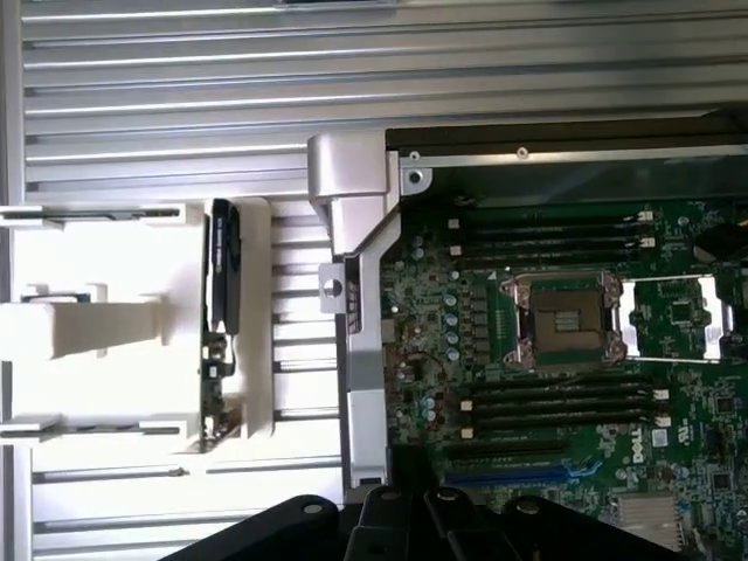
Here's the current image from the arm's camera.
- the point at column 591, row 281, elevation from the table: 1.7 centimeters.
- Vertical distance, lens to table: 37.9 centimeters.
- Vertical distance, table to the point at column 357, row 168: 17.1 centimeters.
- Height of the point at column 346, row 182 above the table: 17.0 centimeters.
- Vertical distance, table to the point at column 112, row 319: 8.6 centimeters.
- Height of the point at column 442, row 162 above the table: 16.9 centimeters.
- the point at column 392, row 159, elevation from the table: 16.9 centimeters.
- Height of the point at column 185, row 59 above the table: 0.0 centimeters.
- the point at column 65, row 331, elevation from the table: 13.9 centimeters.
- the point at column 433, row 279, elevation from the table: 1.7 centimeters.
